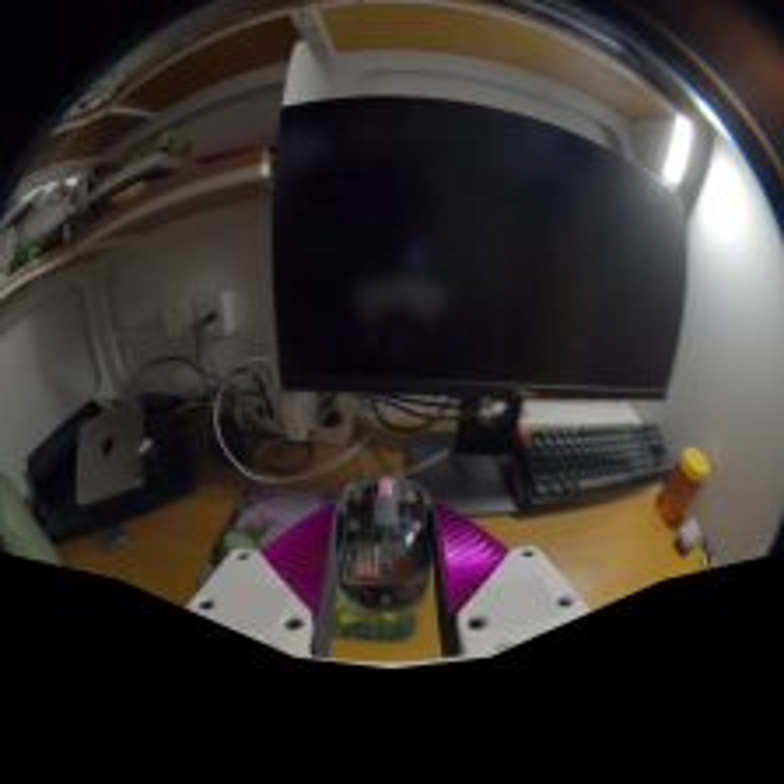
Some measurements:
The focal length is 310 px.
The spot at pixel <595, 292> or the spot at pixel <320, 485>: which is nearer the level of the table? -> The spot at pixel <320, 485>
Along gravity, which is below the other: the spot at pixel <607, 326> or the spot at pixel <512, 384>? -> The spot at pixel <512, 384>
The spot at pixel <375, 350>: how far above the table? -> 0.227 meters
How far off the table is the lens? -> 0.345 meters
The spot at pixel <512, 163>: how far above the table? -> 0.437 meters
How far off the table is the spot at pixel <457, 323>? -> 0.259 meters
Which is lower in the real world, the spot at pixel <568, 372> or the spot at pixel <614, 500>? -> The spot at pixel <614, 500>
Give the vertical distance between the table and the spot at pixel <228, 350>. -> 0.123 meters
